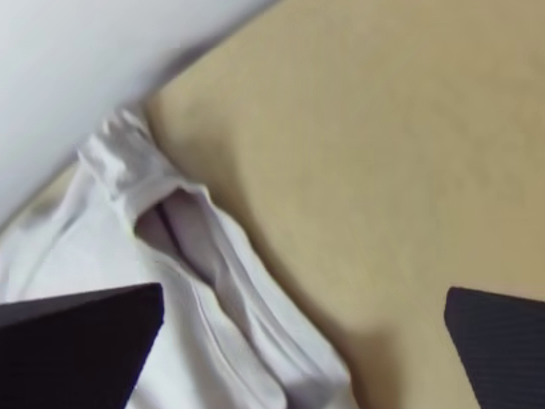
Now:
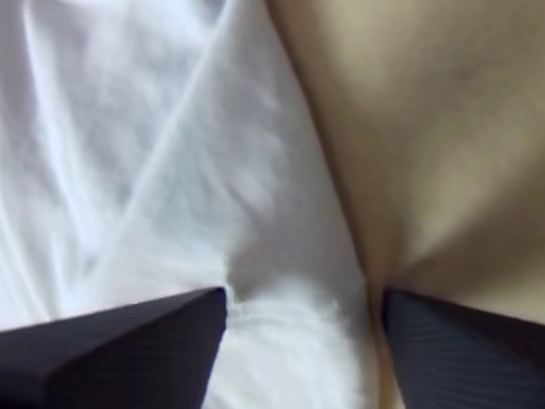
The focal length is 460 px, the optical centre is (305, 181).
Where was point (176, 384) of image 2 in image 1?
on the gripper
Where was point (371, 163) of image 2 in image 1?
out of view
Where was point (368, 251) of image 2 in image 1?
out of view
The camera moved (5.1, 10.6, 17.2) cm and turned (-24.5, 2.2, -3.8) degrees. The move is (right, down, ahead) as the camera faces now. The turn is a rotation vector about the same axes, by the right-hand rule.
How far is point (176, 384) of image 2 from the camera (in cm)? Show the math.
Same point in image 1: it moves with the camera, so can't triangulate
Depth by eye ≈ 7.8 cm
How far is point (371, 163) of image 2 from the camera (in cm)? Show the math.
Same point in image 1: out of view, so can't triangulate
Depth by eye ≈ 11.0 cm
